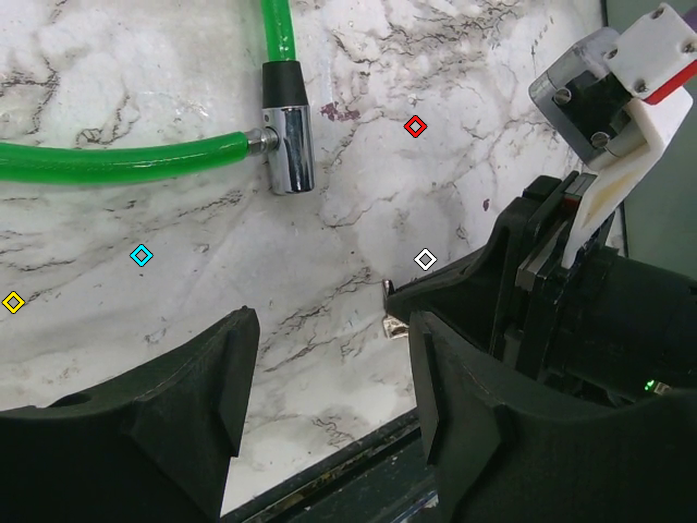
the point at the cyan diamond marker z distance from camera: 18.4cm
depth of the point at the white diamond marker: 29.3cm
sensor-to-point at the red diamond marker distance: 26.4cm
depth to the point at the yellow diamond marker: 16.0cm
